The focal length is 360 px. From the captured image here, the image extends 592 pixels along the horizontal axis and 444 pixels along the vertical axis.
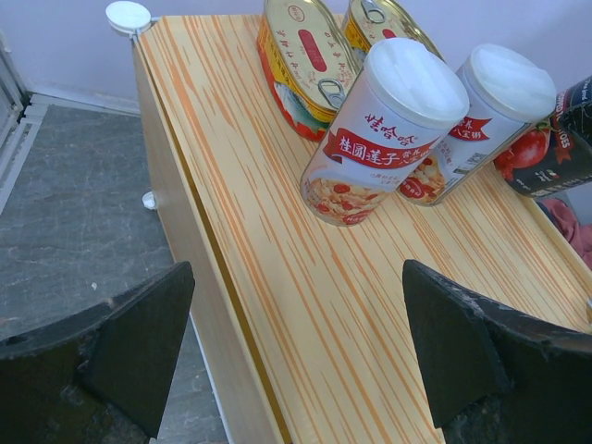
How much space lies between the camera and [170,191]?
13.64 inches

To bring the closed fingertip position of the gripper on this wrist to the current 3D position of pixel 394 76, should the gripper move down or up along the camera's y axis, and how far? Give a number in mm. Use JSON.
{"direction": "up", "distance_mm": 97}

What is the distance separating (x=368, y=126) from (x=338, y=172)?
0.141ft

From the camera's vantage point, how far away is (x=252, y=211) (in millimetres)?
261

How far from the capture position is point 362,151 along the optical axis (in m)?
0.218

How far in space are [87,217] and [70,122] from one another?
0.200 m

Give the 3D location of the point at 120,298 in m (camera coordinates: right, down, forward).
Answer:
(-0.052, 0.022, 0.103)

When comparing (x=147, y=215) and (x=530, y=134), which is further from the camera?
(x=147, y=215)

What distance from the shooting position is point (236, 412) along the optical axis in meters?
0.334

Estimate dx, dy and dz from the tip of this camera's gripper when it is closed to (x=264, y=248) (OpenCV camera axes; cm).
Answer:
(-2.3, -0.1, 9.9)

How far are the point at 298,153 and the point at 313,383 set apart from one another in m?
0.180

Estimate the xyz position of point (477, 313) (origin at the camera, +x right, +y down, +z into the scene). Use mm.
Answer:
(44, 23, 89)

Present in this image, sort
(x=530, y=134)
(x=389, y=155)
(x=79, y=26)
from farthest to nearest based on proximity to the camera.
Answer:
(x=79, y=26) → (x=530, y=134) → (x=389, y=155)

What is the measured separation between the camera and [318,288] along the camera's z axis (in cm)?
24.8

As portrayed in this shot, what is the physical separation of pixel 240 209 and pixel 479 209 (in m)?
0.224

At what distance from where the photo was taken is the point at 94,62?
23.87 inches

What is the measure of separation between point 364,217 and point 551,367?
22.4cm

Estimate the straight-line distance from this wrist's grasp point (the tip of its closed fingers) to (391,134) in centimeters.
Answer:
10.0

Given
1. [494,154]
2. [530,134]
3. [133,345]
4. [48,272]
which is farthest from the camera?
[48,272]

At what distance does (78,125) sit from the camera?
2.058 feet

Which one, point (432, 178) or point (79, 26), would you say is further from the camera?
point (79, 26)

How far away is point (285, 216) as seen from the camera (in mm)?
269

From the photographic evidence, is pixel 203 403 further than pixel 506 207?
Yes

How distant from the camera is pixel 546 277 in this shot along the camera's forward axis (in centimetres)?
31.7

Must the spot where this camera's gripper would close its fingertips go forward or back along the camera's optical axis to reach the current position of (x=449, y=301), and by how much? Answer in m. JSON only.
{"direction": "back", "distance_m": 0.048}

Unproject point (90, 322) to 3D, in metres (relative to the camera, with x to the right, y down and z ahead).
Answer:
(-0.051, 0.024, 0.086)
